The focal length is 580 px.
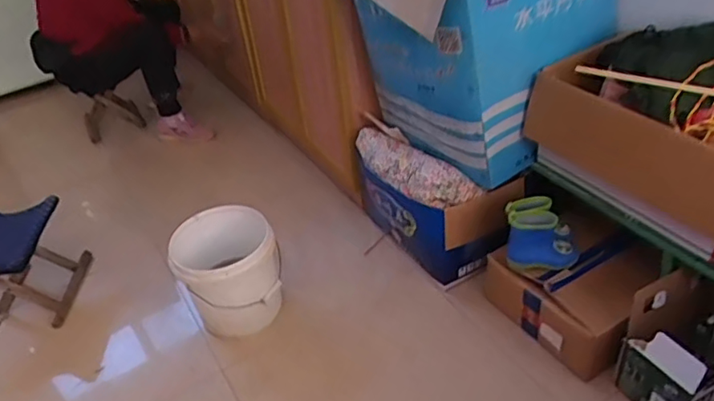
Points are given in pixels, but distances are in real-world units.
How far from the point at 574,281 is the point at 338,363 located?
1.854 feet

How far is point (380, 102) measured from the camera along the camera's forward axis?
1.503m

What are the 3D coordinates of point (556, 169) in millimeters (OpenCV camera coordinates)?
(453, -70, 1310)

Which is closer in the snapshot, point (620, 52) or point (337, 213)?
point (620, 52)

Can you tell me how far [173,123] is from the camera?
84.37 inches

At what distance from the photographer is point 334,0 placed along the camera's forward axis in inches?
56.83

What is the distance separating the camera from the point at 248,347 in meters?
1.450

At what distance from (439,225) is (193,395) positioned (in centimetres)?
68.3

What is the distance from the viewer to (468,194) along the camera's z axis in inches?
53.39

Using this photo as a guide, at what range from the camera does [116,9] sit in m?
1.869

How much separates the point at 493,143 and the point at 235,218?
0.657 m

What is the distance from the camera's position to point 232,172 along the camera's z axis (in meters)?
2.113

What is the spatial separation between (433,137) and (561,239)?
0.378 meters

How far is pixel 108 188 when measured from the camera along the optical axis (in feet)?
7.255

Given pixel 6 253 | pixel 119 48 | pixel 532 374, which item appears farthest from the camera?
pixel 119 48

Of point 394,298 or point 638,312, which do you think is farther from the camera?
point 394,298

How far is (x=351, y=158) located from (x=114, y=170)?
103.8 centimetres

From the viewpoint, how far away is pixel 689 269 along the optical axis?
1.097 metres

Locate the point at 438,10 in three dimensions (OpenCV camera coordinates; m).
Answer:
(0.163, -0.382, 1.155)

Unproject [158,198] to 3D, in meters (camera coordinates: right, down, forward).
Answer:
(-0.739, -0.007, 2.144)

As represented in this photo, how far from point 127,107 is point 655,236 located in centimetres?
195.0

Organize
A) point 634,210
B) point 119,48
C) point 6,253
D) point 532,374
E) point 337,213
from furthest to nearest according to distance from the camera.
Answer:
point 119,48, point 337,213, point 6,253, point 532,374, point 634,210

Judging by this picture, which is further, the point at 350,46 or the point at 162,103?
the point at 162,103
